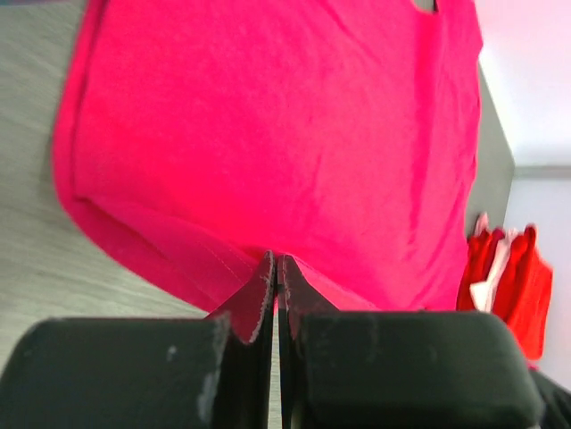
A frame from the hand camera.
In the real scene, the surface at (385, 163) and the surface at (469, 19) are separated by 326 mm, point to point.
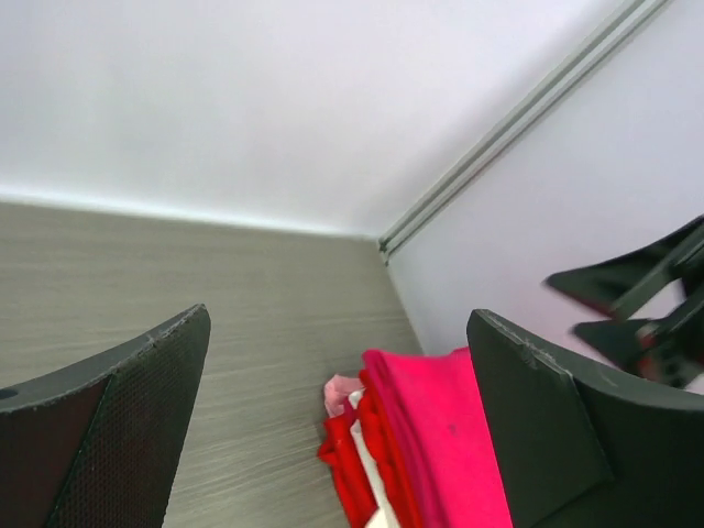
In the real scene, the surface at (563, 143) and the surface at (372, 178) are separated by 258 mm, point to point.
